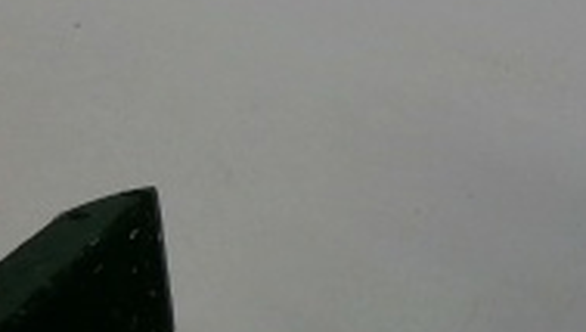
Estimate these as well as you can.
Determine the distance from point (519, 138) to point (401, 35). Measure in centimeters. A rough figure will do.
Around 6 centimeters.
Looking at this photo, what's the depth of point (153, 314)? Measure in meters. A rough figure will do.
Around 0.09 meters.
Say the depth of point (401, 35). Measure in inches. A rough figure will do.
Around 9 inches.
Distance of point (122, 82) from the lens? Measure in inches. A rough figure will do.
Around 9 inches.
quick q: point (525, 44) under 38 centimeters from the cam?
Yep.
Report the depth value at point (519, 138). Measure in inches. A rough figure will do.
Around 7 inches.
